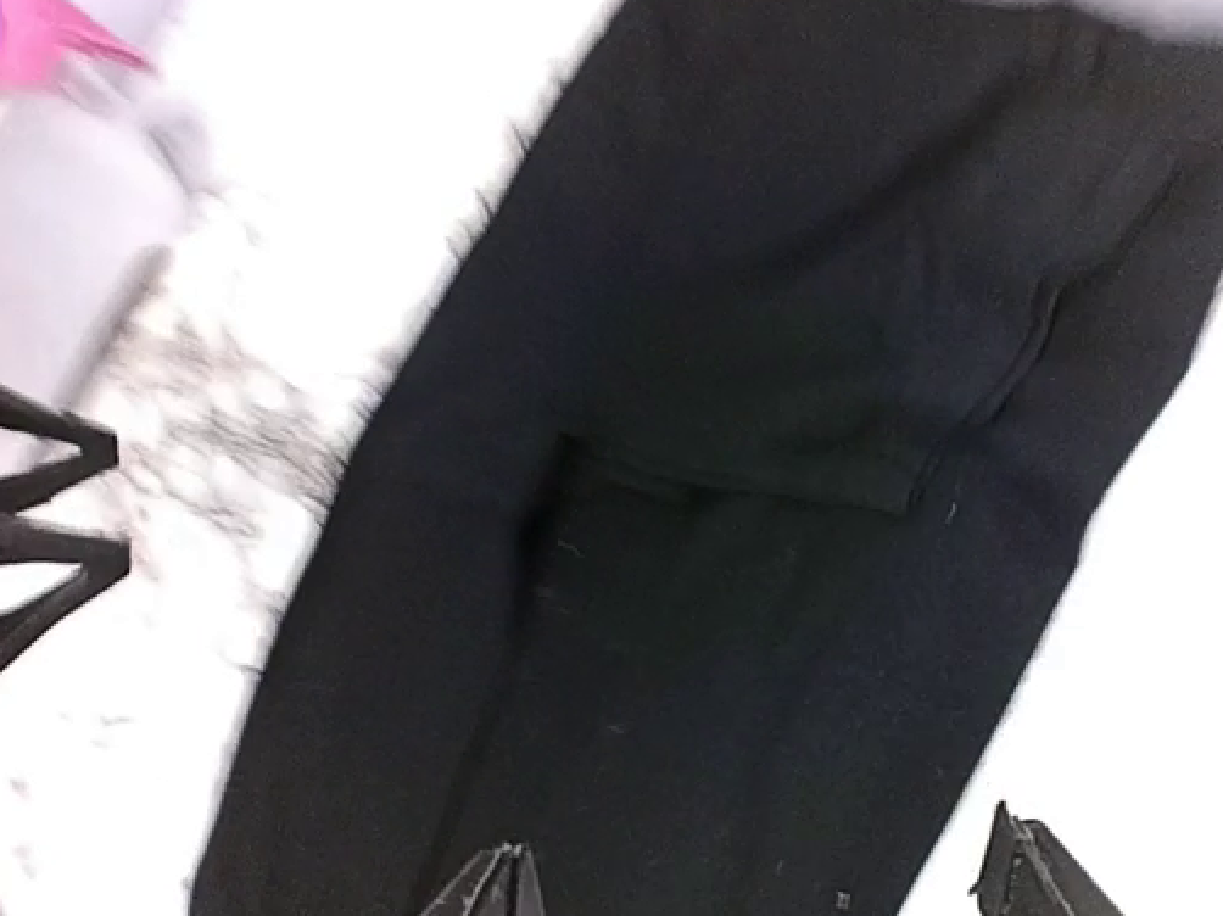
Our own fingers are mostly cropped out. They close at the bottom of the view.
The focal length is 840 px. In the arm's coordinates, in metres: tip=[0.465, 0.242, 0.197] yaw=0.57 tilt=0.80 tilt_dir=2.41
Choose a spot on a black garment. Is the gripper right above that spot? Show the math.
Black garment: at (739, 456)
Spot straight below the gripper: (875, 784)
Offset right in the image: about -0.042 m
Offset up in the image: about 0.111 m
Image right, in the arm's axes = (cos(yaw), sin(yaw)) = (cos(0.57), sin(0.57)) = (0.842, 0.540)
Image up, in the arm's axes = (-sin(yaw), cos(yaw)) = (-0.540, 0.842)
Move = offset right * image right + offset up * image up = -0.042 * (0.842, 0.540) + 0.111 * (-0.540, 0.842) = (-0.095, 0.071) m
Target = tip + move = (0.465, 0.242) + (-0.095, 0.071) = (0.370, 0.313) m
Length of the move = sqrt((-0.095)^2 + 0.071^2) = 0.119 m
Lined up (within 0.02 m)? 0.119 >= 0.02, so no
